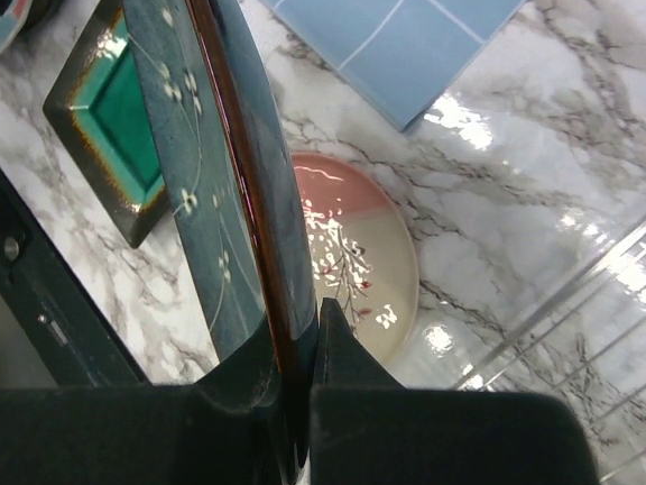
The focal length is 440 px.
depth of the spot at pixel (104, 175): 0.459 m
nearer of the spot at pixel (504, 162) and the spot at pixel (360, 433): the spot at pixel (360, 433)
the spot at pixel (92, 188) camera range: 0.459 m
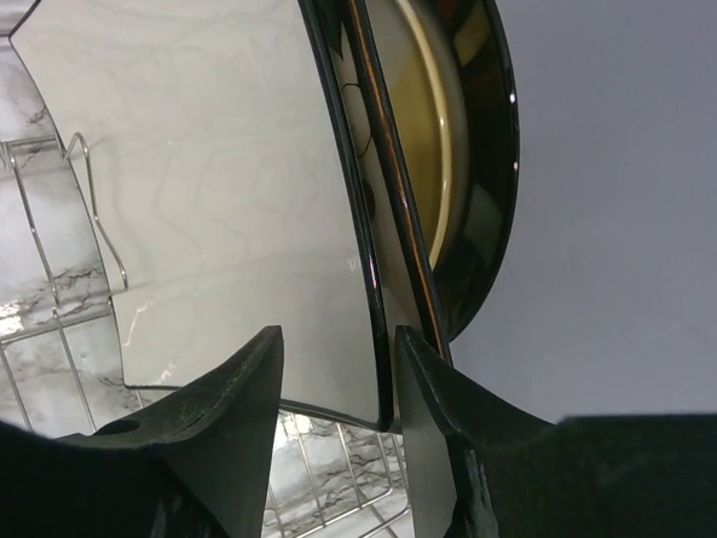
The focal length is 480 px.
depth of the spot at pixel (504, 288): 0.339 m
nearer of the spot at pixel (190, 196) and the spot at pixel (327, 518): the spot at pixel (190, 196)
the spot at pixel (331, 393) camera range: 0.161 m
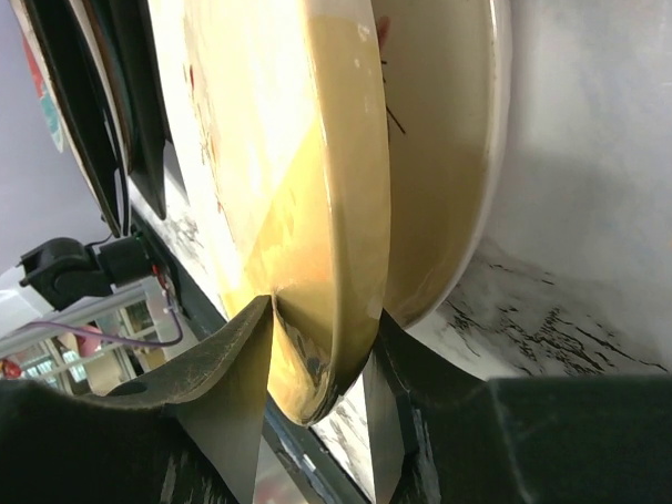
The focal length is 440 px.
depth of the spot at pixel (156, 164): 0.312 m
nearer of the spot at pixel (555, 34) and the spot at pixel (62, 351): the spot at pixel (555, 34)
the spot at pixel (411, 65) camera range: 0.107 m
